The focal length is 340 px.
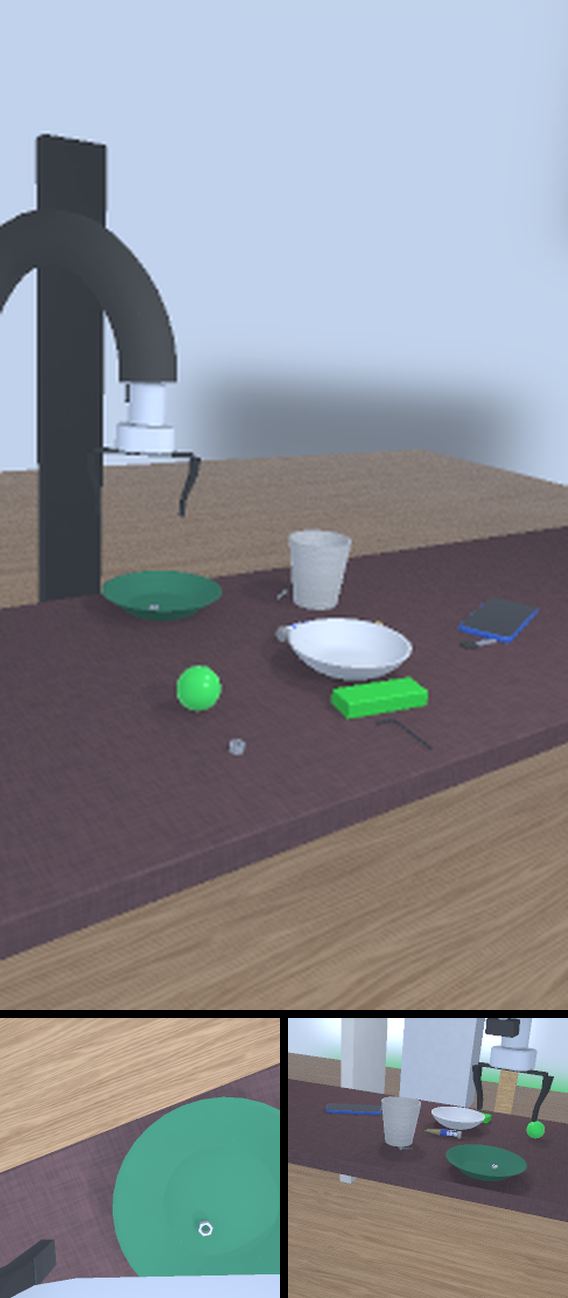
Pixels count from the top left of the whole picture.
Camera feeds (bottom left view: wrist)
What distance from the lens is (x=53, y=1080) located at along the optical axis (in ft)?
3.285

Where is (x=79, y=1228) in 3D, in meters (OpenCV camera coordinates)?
(-0.046, 0.055, 0.273)

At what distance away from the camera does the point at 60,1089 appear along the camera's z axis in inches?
39.43

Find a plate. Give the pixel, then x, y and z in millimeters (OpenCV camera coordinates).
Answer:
[224, 1186], at (63, 21, 249)

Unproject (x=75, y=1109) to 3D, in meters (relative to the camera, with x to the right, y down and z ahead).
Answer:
(-0.177, -0.135, 1.003)

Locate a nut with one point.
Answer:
[205,1233]

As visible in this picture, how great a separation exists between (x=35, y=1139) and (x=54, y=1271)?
0.796 m

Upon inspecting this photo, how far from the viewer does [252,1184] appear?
246 mm

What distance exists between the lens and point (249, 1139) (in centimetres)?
23.8

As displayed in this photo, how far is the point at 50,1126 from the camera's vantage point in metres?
1.020

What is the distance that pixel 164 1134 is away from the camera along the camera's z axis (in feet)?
0.771

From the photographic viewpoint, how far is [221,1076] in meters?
0.935

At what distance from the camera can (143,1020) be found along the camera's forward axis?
946 mm
